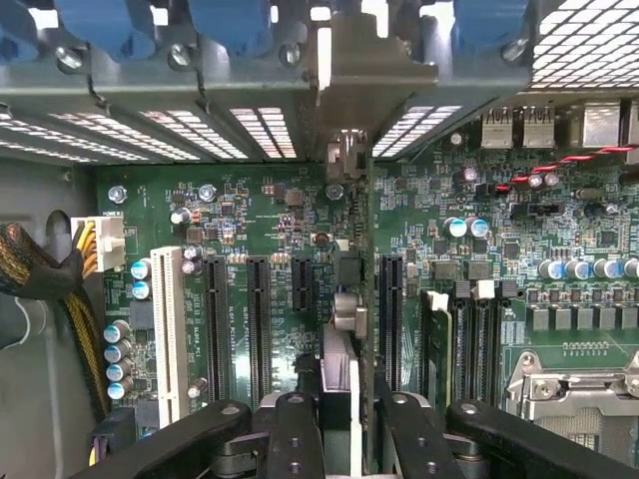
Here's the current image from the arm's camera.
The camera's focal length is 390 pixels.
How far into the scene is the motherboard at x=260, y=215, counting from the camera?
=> 18.2 cm
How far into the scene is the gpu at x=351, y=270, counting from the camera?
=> 13.0 cm
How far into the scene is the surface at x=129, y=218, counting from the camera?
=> 18.2 cm
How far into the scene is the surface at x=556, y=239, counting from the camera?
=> 18.3 cm
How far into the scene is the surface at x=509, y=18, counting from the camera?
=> 6.2 cm
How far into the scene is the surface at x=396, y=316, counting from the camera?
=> 18.0 cm
